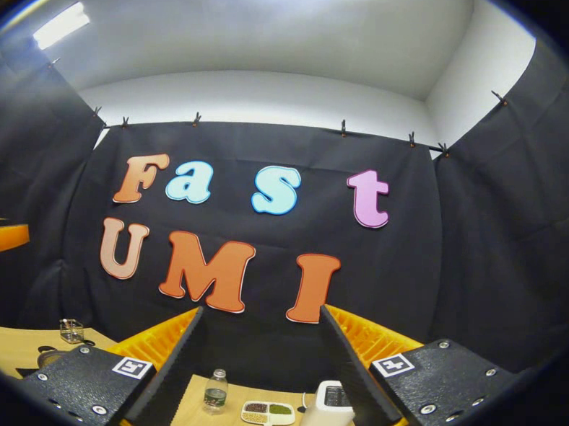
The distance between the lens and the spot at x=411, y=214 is 87 centimeters.
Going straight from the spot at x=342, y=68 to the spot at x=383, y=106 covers 56 centimeters.
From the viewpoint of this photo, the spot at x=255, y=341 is 75 centimeters away.
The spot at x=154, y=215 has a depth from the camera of 80 centimeters.
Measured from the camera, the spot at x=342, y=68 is 173 centimeters away.
